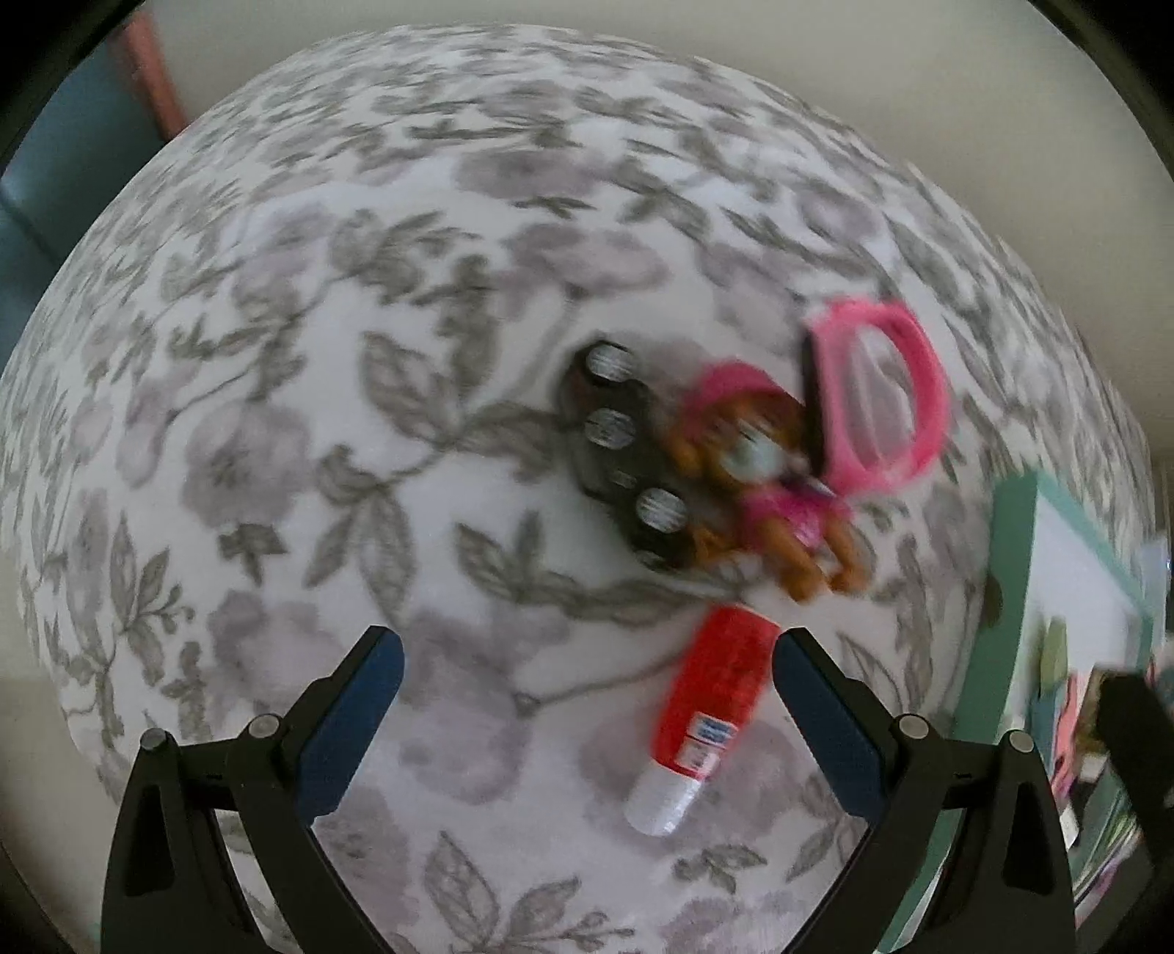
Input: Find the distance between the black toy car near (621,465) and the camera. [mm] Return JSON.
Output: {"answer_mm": 119}
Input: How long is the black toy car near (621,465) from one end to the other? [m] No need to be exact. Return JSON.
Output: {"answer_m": 0.07}
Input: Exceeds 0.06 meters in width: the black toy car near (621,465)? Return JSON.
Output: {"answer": false}
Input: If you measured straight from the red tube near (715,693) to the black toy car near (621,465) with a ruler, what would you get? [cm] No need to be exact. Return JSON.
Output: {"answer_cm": 7}
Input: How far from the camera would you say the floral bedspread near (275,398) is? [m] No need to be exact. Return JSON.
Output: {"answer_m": 0.15}
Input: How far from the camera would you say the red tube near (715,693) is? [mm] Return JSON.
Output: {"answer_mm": 117}
